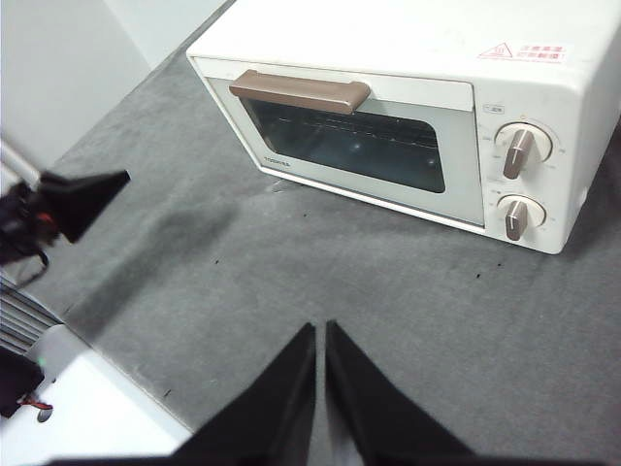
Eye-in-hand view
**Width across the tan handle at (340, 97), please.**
0.9 in

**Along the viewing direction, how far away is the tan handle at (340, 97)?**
13.0 in

